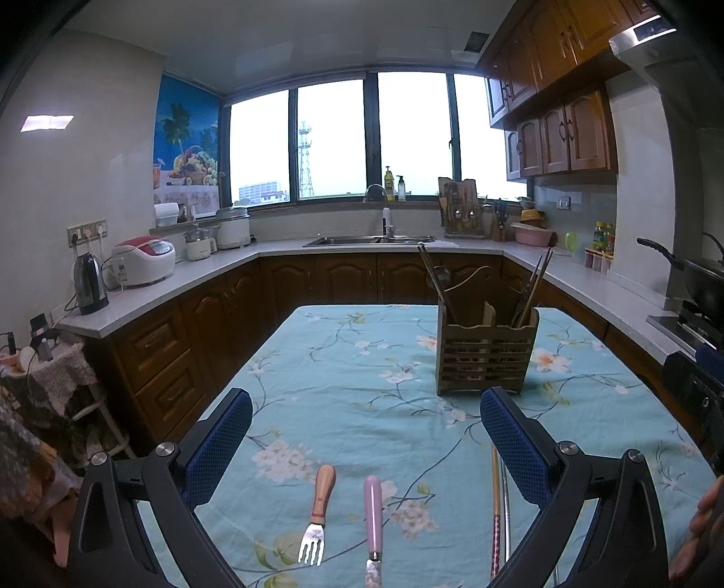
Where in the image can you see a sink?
(367, 241)

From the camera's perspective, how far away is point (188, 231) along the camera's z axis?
4.997 feet

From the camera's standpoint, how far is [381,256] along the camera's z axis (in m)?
1.542

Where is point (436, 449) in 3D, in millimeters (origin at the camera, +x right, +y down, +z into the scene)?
(90, 168, 310)

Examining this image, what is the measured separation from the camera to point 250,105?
1872mm

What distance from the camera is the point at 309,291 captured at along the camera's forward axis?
5.392ft

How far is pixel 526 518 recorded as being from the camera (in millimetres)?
194

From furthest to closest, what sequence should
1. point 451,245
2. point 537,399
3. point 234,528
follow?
point 451,245 > point 537,399 > point 234,528

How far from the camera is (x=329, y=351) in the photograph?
0.552 m

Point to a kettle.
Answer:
[91,285]

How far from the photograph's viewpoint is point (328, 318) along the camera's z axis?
0.704 metres

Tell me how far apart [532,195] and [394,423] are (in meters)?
2.569

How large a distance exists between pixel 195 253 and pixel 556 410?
1.831 metres

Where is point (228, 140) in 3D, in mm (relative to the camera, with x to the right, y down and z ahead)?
(-1213, -1547, 1969)

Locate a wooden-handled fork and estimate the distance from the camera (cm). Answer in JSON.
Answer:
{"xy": [317, 516], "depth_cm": 22.7}

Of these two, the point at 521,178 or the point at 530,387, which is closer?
the point at 530,387

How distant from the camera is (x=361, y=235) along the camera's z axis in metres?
2.085

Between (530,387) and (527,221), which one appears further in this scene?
(527,221)

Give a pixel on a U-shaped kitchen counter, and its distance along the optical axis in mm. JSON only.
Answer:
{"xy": [181, 276], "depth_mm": 1125}

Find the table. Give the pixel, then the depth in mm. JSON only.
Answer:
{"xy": [353, 362], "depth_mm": 513}

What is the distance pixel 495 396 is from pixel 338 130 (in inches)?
96.39

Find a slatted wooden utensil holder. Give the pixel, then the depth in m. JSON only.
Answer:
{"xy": [487, 355], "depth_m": 0.384}

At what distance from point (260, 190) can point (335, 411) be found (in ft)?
7.638
